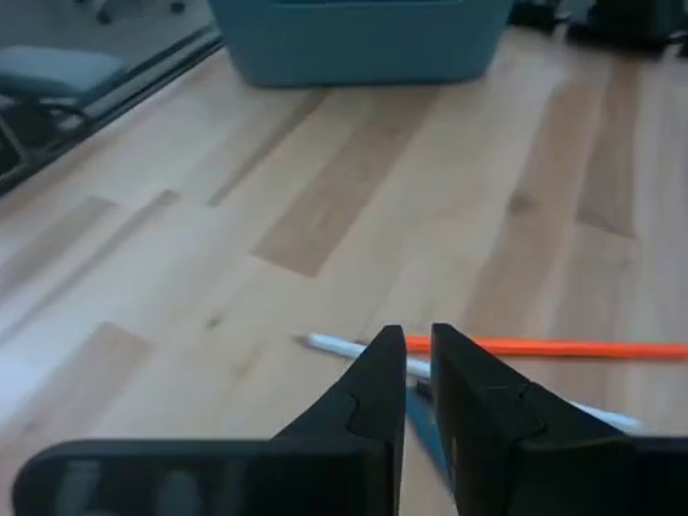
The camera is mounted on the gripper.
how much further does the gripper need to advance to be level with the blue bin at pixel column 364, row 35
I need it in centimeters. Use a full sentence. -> Counting only the direction the gripper points, the blue bin at pixel column 364, row 35 is ahead of the jaw tips by 32 centimeters.
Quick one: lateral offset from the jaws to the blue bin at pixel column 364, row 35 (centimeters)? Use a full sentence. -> To be in line with the blue bin at pixel column 364, row 35, the fingertips should slide 2 centimeters to the left.
